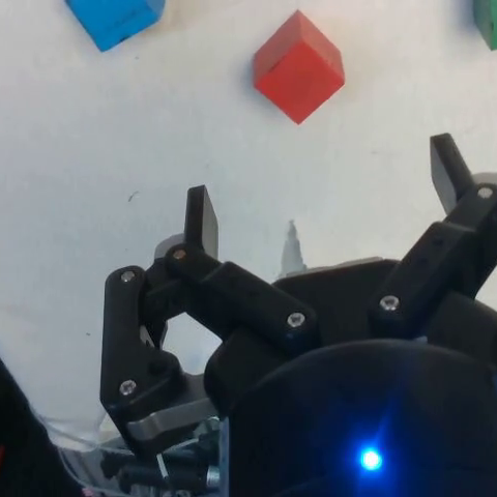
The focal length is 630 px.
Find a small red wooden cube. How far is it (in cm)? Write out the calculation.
Pixel: (298, 67)
Edges: (268, 99), (328, 39)
Size in the image = √((328 - 268)² + (99 - 39)²) = 85 px
Actual size ≈ 6.4 cm
Depth = focal length · actual size / size in the image = 630 · 6.4 / 85 = 47.4 cm
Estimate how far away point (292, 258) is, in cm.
64.3
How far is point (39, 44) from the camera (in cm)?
50.1
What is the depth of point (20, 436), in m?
1.171
